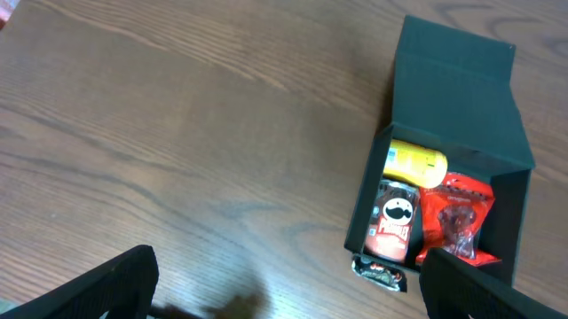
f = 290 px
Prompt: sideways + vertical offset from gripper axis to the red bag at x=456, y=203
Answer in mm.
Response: 244 right, then 164 down

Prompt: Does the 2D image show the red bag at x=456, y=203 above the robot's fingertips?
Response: yes

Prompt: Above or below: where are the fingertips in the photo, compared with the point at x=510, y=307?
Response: above

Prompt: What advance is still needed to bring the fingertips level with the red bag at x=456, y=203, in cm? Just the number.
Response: 26.9

